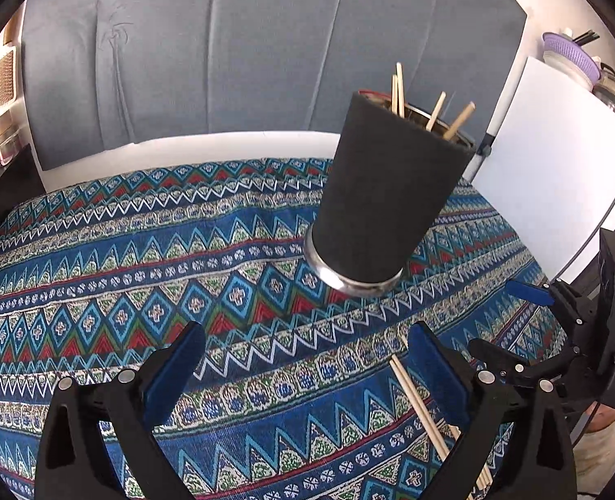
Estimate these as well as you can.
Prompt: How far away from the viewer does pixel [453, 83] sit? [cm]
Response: About 44.4 centimetres.

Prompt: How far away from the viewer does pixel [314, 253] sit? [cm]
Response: About 25.3 centimetres.

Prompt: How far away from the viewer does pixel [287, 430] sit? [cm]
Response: About 14.5 centimetres.

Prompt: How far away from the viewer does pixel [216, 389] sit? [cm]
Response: About 15.5 centimetres.

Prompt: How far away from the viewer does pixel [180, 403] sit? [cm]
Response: About 14.0 centimetres.

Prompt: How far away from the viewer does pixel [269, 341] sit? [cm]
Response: About 19.1 centimetres.

